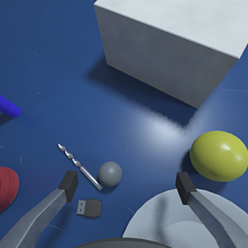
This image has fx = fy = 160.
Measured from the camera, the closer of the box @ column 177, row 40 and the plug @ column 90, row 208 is the box.
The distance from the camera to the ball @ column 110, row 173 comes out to 16.9 centimetres.
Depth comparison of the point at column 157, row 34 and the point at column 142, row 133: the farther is the point at column 142, row 133.
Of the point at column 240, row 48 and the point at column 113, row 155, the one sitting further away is the point at column 113, row 155.
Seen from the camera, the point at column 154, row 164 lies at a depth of 19.7 centimetres.
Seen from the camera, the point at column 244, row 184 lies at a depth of 18.2 centimetres.
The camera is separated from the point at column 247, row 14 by 15.1 centimetres.
